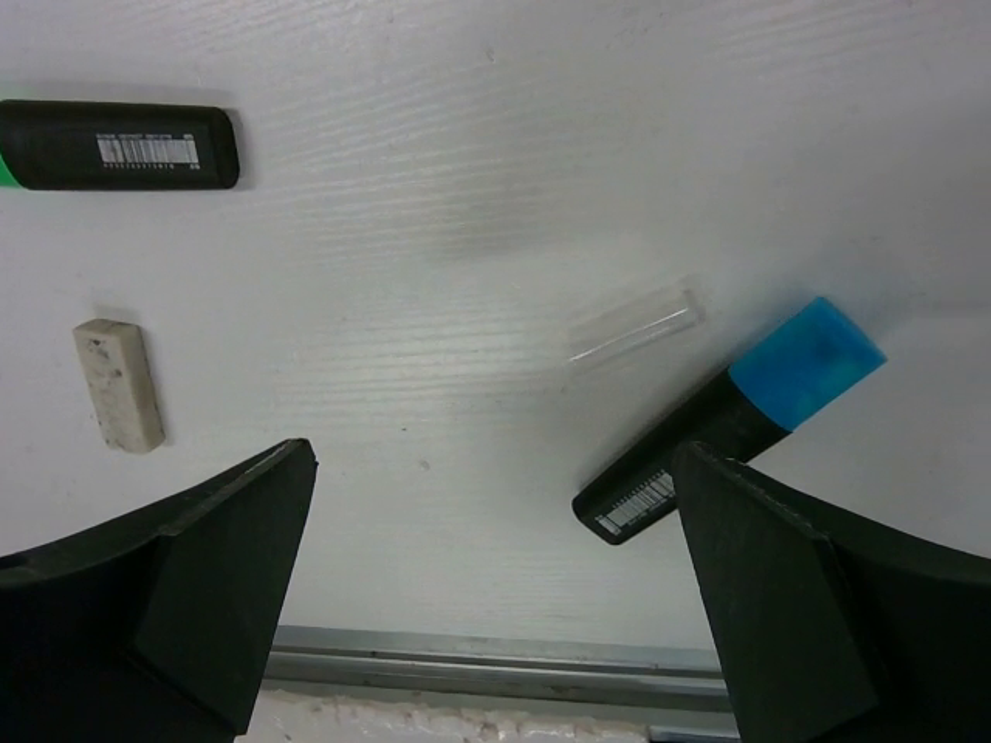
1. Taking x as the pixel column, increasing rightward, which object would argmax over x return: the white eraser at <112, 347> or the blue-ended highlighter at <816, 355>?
The blue-ended highlighter
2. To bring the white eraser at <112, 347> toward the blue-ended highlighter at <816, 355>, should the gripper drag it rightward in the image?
Yes
